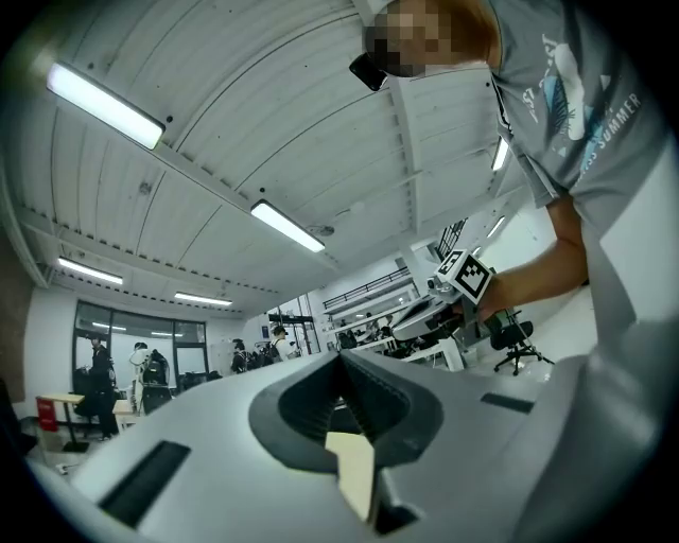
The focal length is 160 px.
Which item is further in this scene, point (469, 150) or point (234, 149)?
point (469, 150)

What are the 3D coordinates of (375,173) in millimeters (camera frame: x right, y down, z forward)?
(483, -1299, 1923)

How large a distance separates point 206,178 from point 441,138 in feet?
9.614

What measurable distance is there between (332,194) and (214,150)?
144.5 centimetres

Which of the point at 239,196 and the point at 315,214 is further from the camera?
the point at 315,214

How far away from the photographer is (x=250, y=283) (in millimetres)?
3160

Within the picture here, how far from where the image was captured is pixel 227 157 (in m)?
1.142

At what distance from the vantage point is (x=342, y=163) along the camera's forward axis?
5.480 ft

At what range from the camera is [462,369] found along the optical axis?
2192 millimetres

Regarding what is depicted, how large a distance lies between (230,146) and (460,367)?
14.779ft

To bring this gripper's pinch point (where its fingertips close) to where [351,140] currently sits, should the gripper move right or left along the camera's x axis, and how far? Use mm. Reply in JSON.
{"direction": "right", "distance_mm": 130}

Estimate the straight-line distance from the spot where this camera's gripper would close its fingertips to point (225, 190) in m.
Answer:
2.006

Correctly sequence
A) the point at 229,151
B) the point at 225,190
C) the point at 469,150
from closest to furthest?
the point at 229,151 < the point at 225,190 < the point at 469,150

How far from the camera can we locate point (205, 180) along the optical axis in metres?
1.214

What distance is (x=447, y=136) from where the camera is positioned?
1.586 metres

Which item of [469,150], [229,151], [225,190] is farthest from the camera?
[469,150]

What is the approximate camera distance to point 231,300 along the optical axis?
3.455 meters

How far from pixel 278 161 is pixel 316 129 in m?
0.496

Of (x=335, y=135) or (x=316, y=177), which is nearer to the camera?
(x=335, y=135)

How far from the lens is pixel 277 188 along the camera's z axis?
65.18 inches

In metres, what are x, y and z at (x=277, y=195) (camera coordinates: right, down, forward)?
(-0.733, -0.894, 1.743)

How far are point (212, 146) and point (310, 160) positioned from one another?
0.978 m

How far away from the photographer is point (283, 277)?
11.227 feet

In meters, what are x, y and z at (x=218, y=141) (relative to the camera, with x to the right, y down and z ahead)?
(-1.066, -1.139, 0.976)

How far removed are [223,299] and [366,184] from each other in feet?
12.346

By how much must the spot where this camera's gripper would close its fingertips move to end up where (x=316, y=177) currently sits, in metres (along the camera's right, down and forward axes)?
(-0.269, -1.148, 1.614)
